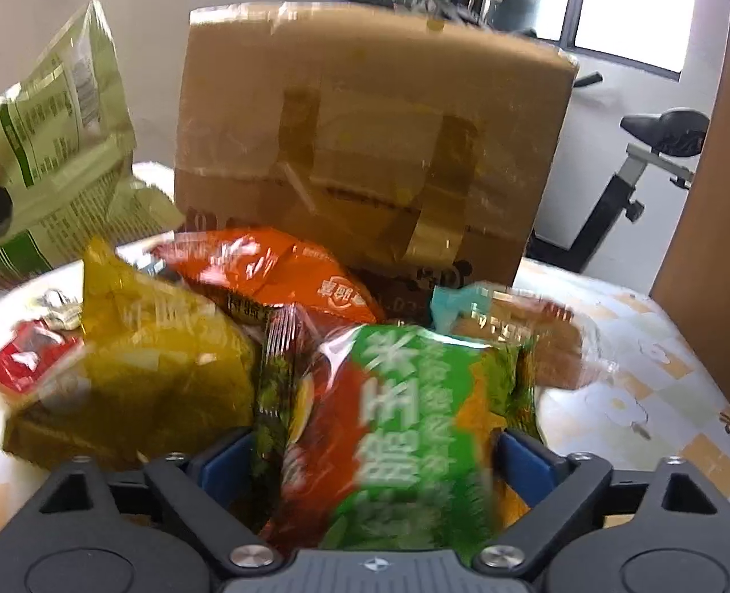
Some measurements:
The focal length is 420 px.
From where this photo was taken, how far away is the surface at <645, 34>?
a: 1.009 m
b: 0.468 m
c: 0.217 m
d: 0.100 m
a: 1.009 m
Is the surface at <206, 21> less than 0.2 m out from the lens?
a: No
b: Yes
a: No
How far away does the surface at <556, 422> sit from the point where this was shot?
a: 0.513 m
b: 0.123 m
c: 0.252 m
c: 0.252 m
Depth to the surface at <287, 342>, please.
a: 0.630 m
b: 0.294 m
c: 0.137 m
c: 0.137 m
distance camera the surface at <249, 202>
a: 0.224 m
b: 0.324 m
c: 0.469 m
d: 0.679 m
b: 0.324 m
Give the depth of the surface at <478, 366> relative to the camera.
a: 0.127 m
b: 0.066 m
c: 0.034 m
a: 0.127 m
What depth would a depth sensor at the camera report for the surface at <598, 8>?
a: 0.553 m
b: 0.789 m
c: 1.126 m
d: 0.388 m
c: 1.126 m
